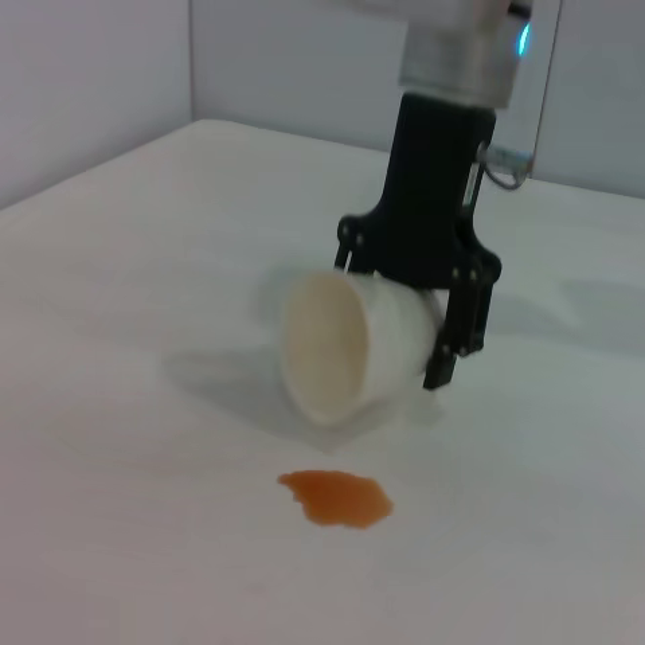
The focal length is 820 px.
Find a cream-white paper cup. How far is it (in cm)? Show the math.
Position in the image: (343, 343)
Opposite edges: (279, 343), (429, 359)
Size in pixels = sqrt((429 - 279)^2 + (359 - 343)^2) = 151 px
Physical size ≈ 7.9 cm
Distance = focal length * physical size / size in pixels = 820 * 7.9 / 151 = 42.9 cm
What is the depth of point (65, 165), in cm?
68.9
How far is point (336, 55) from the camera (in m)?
0.834
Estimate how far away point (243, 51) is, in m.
0.851
